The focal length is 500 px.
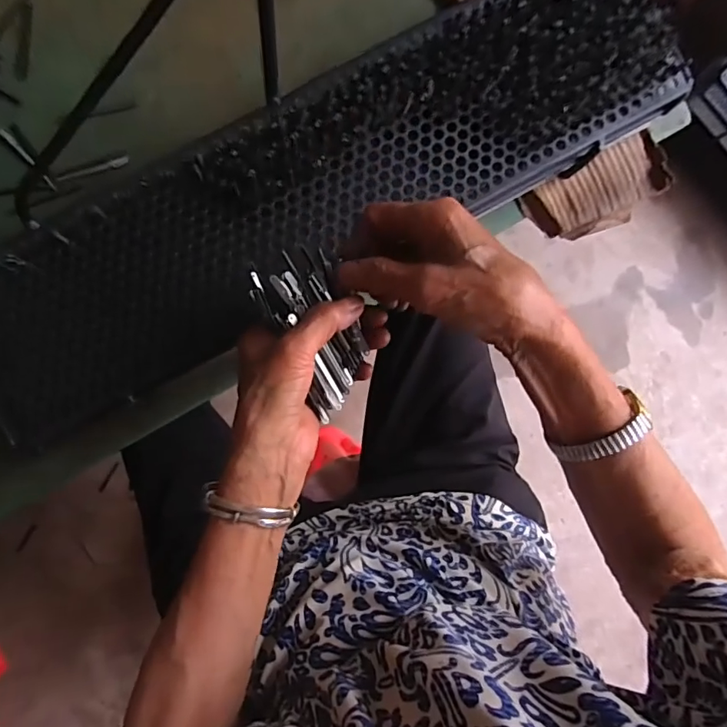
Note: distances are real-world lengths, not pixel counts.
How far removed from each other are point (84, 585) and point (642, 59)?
44.51 inches

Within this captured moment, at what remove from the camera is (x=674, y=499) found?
1.133ft

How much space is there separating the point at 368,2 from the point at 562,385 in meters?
0.408

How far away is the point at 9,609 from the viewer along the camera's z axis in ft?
2.793

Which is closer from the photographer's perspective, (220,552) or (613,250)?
(220,552)

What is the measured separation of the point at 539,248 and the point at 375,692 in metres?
1.030

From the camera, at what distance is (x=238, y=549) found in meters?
0.289

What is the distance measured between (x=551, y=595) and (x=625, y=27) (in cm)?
45.6

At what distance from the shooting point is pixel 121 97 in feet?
1.474

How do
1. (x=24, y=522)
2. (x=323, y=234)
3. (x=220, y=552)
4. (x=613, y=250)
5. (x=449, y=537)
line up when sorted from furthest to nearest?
1. (x=613, y=250)
2. (x=24, y=522)
3. (x=449, y=537)
4. (x=323, y=234)
5. (x=220, y=552)

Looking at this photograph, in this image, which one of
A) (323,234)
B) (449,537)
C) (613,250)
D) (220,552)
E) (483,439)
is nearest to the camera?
(220,552)

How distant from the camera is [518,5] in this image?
0.424m

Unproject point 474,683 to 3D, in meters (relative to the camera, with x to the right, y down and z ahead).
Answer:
(0.052, 0.152, 0.224)

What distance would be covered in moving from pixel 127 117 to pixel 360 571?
0.440 m

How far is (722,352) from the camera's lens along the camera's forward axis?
1.215 meters

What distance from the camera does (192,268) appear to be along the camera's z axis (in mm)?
378

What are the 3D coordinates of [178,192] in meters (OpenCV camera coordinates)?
(-0.139, -0.122, 0.377)

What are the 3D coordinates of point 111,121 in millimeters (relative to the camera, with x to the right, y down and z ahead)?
(-224, -208, 452)

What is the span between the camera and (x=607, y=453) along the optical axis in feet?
1.129

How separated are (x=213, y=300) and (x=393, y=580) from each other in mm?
258

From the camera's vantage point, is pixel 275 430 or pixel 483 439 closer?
pixel 275 430

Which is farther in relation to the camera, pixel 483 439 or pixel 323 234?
pixel 483 439

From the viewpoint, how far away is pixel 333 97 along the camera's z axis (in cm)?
39.5
